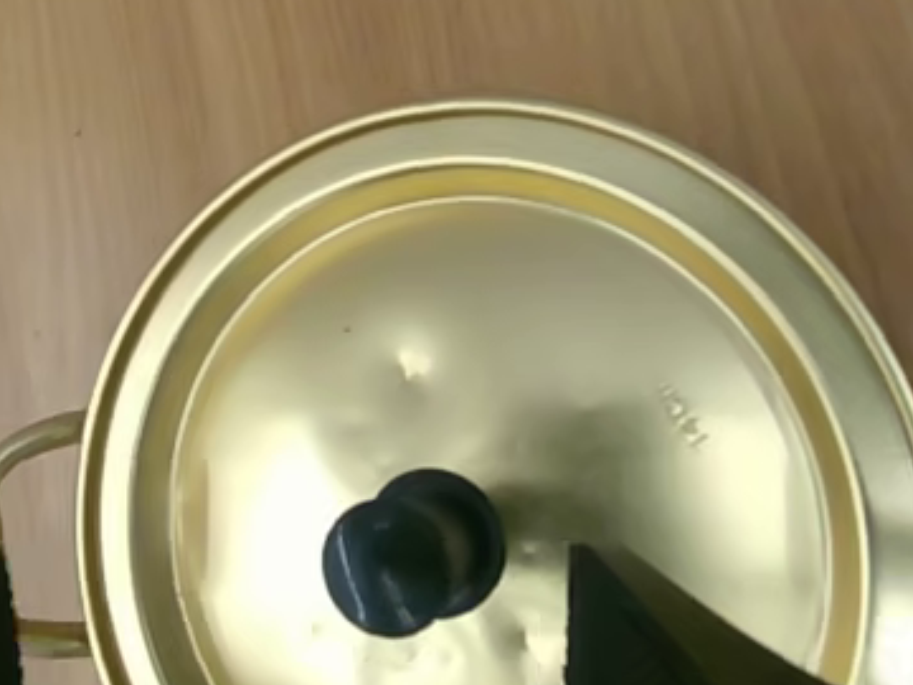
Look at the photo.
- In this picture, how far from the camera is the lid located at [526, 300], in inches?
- 7 inches
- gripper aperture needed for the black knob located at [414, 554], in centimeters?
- 3 centimeters
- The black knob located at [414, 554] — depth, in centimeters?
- 16 centimeters
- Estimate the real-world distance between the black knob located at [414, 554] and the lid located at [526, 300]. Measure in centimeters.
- 5 centimeters
